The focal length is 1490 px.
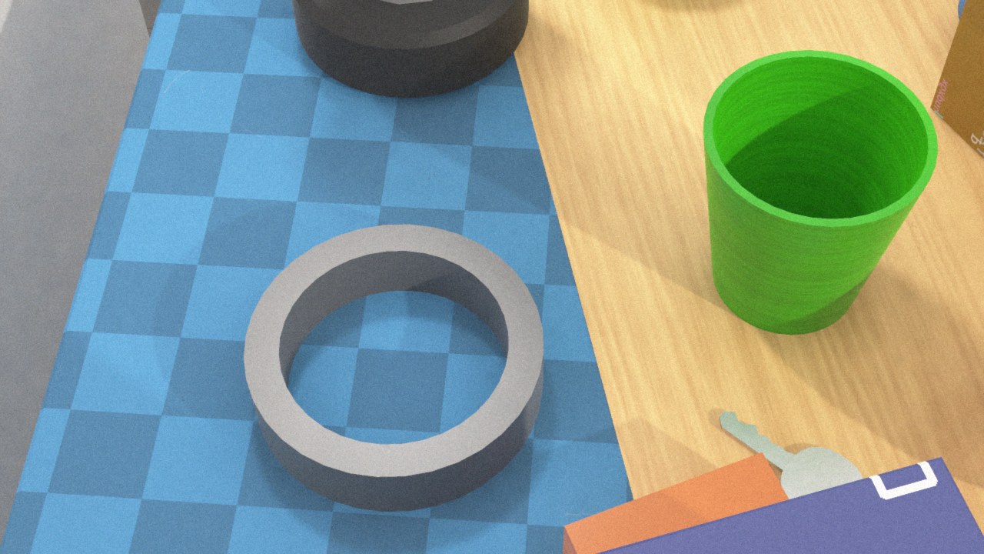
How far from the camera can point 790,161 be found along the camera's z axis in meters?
0.53

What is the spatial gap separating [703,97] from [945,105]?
9.2 cm

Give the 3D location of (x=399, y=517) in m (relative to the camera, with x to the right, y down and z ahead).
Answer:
(-0.030, 0.078, 0.481)

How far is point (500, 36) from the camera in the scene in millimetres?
577

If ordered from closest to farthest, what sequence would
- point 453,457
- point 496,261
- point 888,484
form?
point 888,484, point 453,457, point 496,261

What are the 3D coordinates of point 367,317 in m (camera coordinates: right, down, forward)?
(-0.044, 0.014, 0.526)

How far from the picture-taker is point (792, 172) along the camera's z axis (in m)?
0.53

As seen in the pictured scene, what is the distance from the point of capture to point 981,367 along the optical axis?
510 millimetres

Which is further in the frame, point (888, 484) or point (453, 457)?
point (453, 457)

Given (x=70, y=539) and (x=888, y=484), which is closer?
(x=888, y=484)

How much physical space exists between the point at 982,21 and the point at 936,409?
0.14 m

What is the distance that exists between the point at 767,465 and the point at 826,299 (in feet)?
0.22

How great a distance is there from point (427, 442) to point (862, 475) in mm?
144

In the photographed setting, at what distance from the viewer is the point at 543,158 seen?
22.34 inches

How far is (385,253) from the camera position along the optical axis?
514 mm

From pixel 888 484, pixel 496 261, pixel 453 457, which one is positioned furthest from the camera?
pixel 496 261

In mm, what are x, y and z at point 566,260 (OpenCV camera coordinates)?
(27, -6, 540)

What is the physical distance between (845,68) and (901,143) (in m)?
0.03

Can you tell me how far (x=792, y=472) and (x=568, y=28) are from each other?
0.22 metres

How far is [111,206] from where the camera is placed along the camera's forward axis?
55.7 centimetres

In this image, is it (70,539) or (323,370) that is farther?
(323,370)

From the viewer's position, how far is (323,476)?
47.3cm

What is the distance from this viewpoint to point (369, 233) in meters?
0.52
